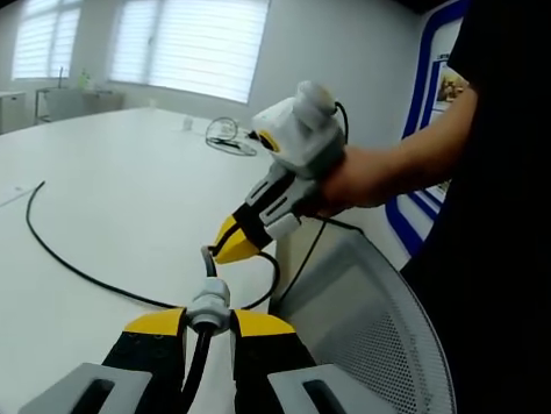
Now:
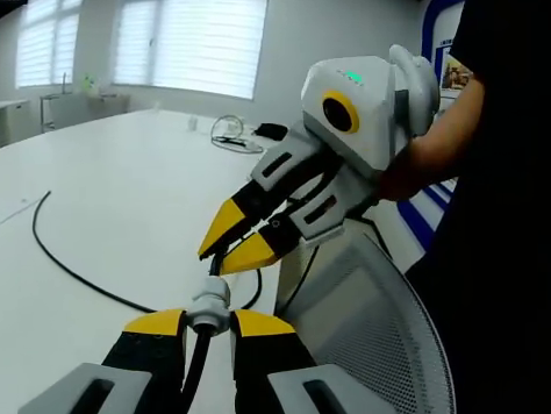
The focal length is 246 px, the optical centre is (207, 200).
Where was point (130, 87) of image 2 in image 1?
[126, 85]
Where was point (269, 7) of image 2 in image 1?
[270, 13]
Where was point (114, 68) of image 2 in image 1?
[111, 64]
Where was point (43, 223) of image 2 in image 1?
[37, 213]
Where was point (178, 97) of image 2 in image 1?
[173, 97]
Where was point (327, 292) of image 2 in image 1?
[322, 290]
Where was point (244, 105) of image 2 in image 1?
[239, 108]
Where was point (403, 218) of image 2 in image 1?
[390, 223]
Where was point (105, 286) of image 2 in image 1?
[99, 278]
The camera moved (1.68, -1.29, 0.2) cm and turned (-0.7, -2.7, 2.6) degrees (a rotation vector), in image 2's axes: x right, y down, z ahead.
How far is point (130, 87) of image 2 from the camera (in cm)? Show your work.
Match in image 1: (126, 85)
Lens distortion: too large to triangulate
Depth by eye ≈ 271.3 cm
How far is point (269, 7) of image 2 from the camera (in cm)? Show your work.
Match in image 1: (270, 13)
Lens distortion: too large to triangulate
Depth by eye ≈ 185.4 cm
